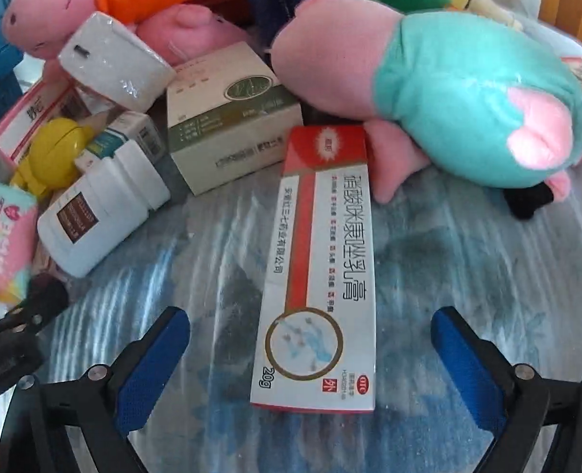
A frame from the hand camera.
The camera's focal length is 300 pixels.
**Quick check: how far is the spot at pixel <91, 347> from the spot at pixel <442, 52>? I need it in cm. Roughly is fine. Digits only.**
22

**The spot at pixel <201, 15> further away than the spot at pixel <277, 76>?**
yes

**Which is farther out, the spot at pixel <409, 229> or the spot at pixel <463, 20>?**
spot at pixel <409, 229>

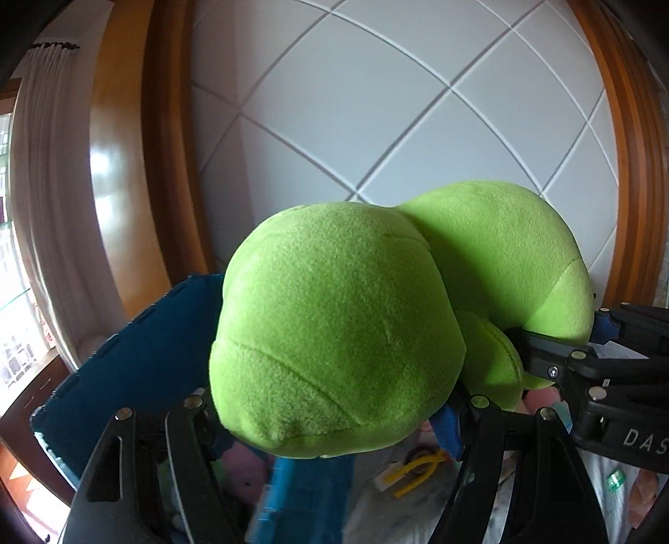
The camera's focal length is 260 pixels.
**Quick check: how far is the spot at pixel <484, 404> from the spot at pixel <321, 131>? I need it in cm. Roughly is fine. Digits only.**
70

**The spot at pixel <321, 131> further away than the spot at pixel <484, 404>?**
yes

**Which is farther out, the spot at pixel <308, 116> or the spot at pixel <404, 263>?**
spot at pixel <308, 116>

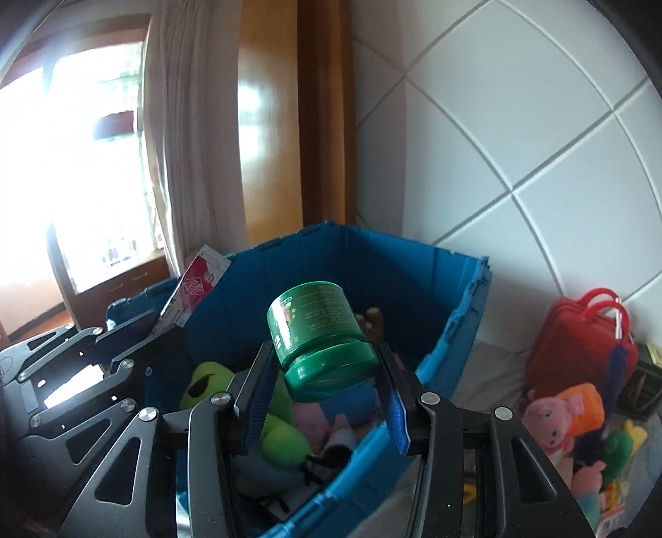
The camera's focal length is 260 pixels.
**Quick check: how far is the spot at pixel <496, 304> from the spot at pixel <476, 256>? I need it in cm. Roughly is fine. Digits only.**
15

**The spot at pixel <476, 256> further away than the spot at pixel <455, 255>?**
yes

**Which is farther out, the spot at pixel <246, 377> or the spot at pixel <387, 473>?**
spot at pixel <387, 473>

